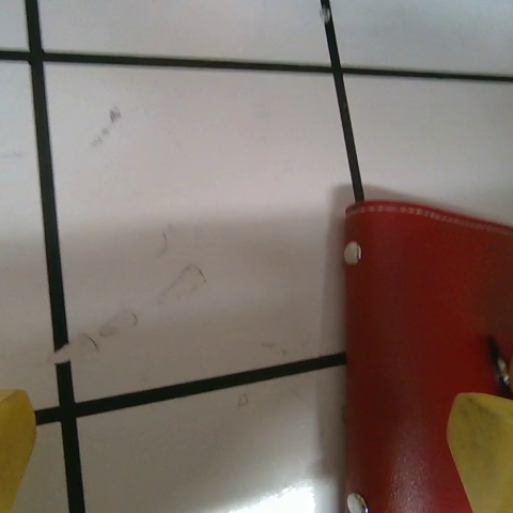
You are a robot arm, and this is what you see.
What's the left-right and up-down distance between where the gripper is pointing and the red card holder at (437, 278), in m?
Roughly 0.062 m to the right and 0.008 m up.
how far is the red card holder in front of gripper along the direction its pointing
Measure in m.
The red card holder: 0.047 m.
